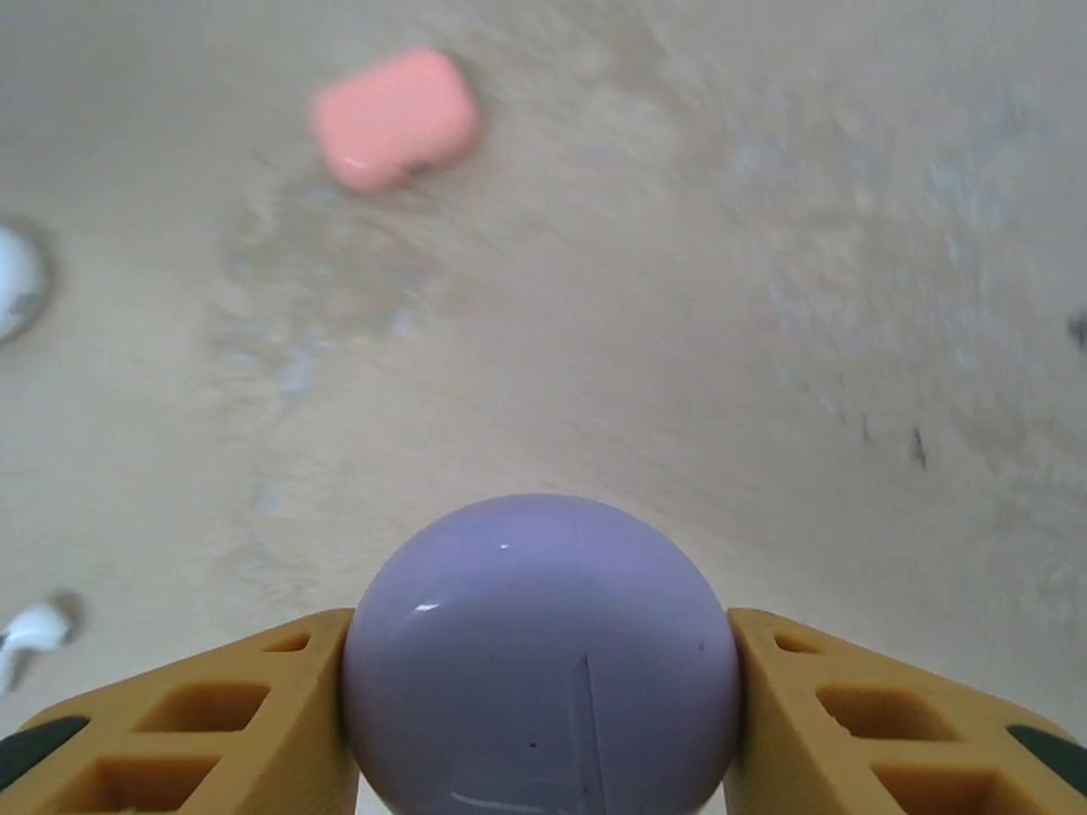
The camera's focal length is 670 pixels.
How far away from the viewer does the white earbud at (x=39, y=629) sit? Answer in centimeters. Answer in a sentence. -> The white earbud at (x=39, y=629) sits 21.6 cm from the camera.
Before I do anything, I need to know how wide the pink case at (x=398, y=119) is. Answer in centimeters. Answer in a sentence. -> The width across the pink case at (x=398, y=119) works out to 5.8 cm.
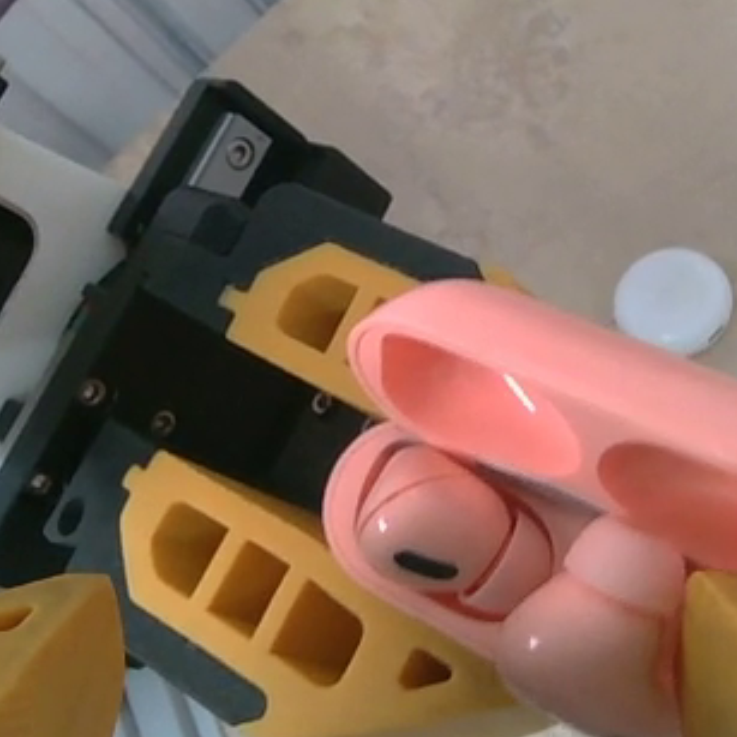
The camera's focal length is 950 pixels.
How far away from the viewer does the coral earbud at (x=438, y=531) sit? Answer in centimeters. Answer in a sentence. -> The coral earbud at (x=438, y=531) sits 10.3 cm from the camera.
Before I do anything, I need to know how wide the coral earbud at (x=438, y=531) is. Answer in centimeters. Answer in a sentence. -> The width across the coral earbud at (x=438, y=531) works out to 1.4 cm.
